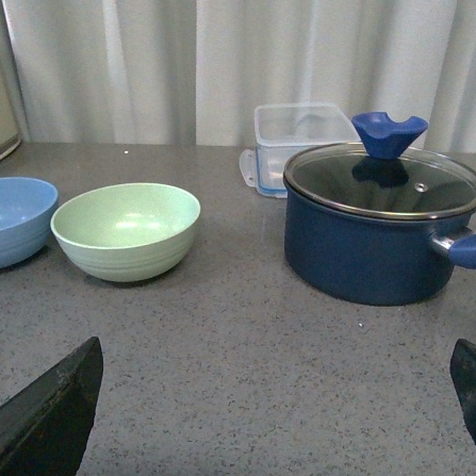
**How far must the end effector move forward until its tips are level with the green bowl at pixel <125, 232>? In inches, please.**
about 12.6 inches

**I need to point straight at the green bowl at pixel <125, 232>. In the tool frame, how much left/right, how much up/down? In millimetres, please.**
left: 123 millimetres; down: 133 millimetres

